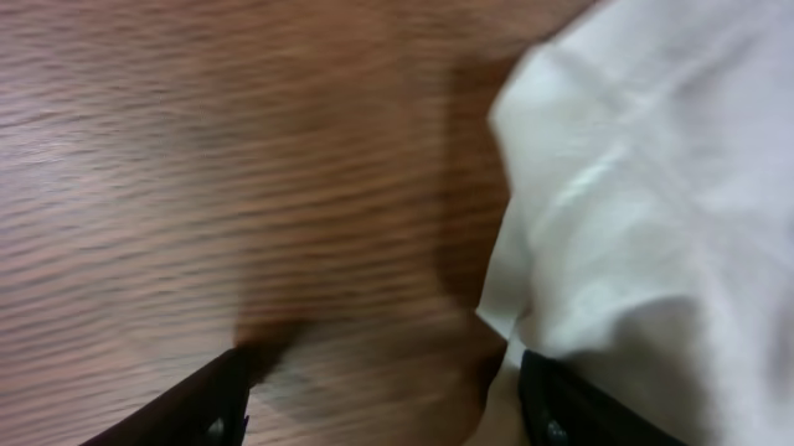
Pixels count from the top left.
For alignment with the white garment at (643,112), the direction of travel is right.
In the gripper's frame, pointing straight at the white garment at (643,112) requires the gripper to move up.
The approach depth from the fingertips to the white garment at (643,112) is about 1.7 centimeters.
